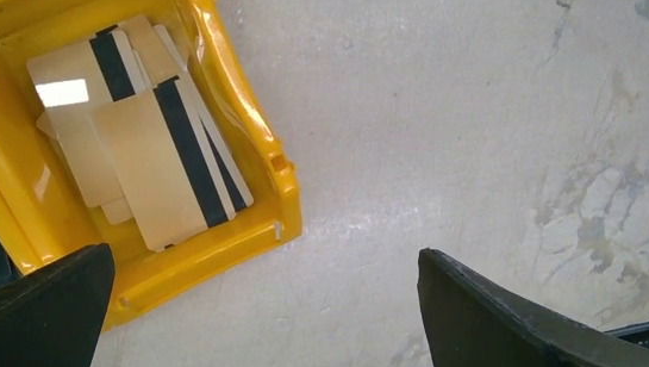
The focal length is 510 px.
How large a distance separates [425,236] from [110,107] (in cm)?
22.3

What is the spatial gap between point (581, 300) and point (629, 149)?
122 mm

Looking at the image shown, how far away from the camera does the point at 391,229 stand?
355mm

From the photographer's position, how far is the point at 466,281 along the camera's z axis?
11.5cm

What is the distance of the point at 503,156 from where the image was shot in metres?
0.369

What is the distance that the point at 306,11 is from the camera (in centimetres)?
31.2

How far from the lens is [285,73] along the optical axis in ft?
1.033

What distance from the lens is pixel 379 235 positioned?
35.4 centimetres

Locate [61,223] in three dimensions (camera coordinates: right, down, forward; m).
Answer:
(-0.126, 0.019, 0.236)

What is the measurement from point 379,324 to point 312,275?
0.209 feet

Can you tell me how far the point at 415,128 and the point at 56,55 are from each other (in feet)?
0.727

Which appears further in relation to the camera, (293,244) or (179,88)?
(293,244)

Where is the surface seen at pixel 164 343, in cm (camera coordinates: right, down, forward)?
(-10.4, 10.4, 32.6)

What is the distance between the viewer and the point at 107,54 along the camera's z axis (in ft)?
0.870

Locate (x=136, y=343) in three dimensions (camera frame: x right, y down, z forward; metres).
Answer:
(-0.121, 0.102, 0.321)

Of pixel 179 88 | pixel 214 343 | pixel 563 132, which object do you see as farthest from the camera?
pixel 563 132

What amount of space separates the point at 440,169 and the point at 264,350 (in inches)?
6.75

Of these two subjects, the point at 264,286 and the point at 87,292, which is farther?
the point at 264,286

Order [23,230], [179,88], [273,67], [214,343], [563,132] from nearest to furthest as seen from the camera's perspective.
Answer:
1. [23,230]
2. [179,88]
3. [273,67]
4. [214,343]
5. [563,132]

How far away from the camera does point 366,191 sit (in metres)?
0.345

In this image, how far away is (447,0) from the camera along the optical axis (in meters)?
0.336

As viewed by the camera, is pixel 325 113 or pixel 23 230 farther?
pixel 325 113

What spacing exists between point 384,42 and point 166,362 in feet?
0.823
